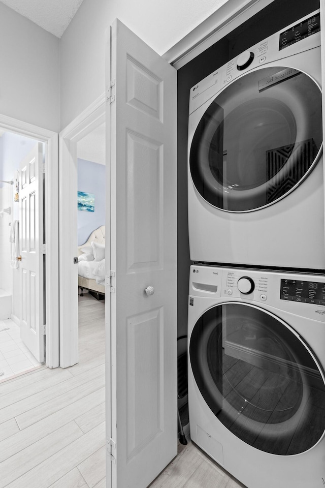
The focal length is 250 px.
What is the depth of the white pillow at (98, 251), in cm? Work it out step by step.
Opposite edges: (97, 242), (97, 261)
True size ≈ 33.5 cm
Apparent size = 261 − 242 = 19 px
Depth = focal length × true size / apparent size = 250 × 33.5 / 19 = 440.8 cm
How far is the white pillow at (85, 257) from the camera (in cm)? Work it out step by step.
Opposite edges: (78, 257), (93, 257)
True size ≈ 29.5 cm
Apparent size = 93 − 78 = 15 px
Depth = focal length × true size / apparent size = 250 × 29.5 / 15 = 491.7 cm
